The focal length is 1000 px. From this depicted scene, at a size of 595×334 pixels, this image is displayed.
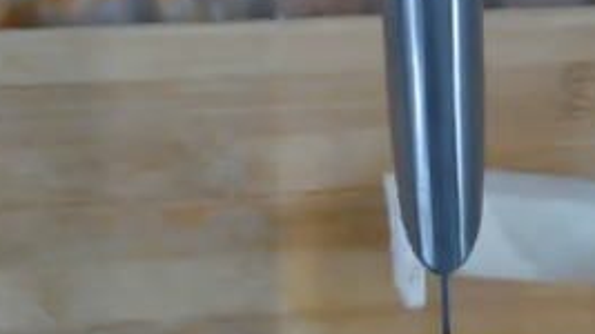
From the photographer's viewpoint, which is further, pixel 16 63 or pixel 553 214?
pixel 16 63

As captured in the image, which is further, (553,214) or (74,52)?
(74,52)

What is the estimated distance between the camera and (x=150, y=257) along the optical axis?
0.357m

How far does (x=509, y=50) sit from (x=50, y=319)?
0.181 meters

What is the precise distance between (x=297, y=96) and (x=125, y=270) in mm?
83

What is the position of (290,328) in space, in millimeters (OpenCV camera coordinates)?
(-2, 56, 357)

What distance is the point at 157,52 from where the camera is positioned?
346 mm

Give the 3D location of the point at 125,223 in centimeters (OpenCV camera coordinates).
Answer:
(-5.7, 1.9, 35.6)

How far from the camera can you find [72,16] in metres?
0.363

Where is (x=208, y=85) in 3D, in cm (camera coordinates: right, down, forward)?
(-3.0, -2.7, 34.6)

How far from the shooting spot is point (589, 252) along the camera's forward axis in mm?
315

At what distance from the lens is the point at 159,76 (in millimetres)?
347

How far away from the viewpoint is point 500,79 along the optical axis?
337 millimetres

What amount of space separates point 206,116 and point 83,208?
0.168 feet

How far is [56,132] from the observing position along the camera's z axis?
0.353 meters

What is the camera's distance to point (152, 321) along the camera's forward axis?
36.1cm

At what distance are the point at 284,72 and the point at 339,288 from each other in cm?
7.7

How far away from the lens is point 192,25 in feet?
1.133

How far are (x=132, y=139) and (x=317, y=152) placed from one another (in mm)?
62

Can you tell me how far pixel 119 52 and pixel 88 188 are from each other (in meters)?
0.047

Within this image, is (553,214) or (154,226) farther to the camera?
(154,226)
